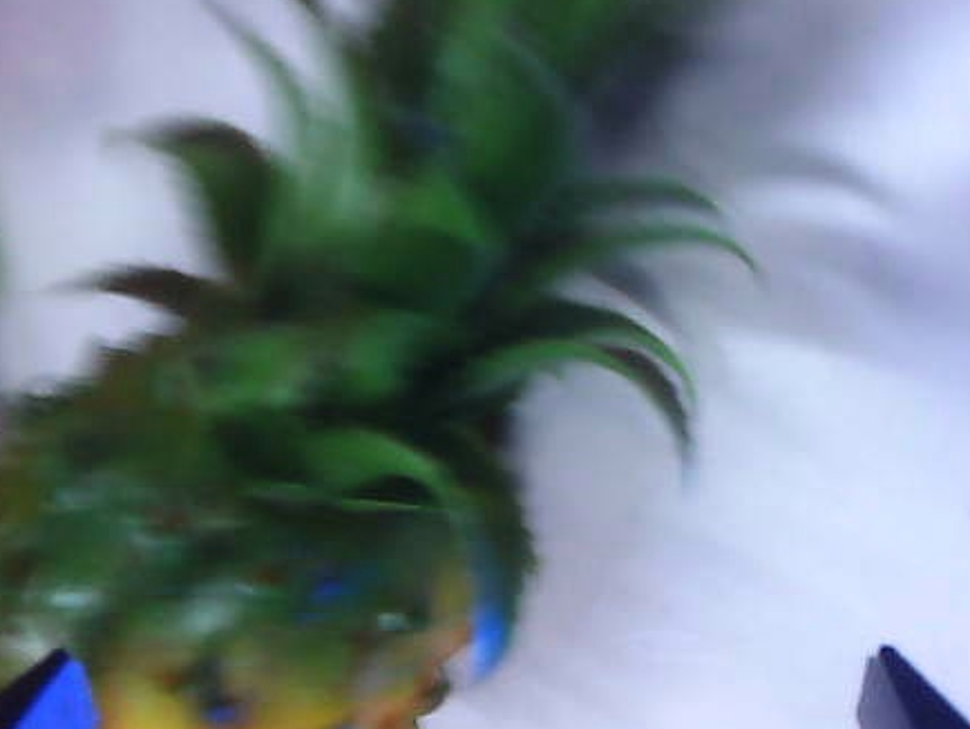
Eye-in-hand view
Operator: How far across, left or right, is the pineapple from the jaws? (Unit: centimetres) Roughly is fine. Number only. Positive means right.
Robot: -4
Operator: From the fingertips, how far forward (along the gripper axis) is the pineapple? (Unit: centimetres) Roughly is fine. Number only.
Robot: 5
